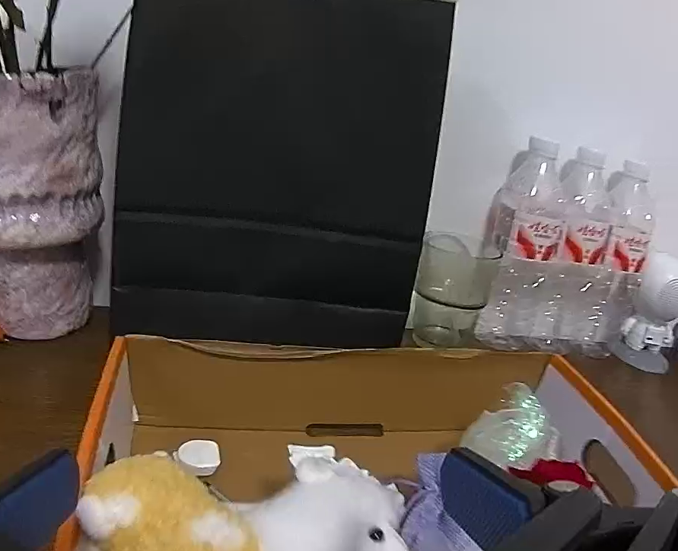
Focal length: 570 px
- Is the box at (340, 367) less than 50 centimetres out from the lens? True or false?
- True
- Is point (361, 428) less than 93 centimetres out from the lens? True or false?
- True
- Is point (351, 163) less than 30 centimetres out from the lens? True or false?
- False
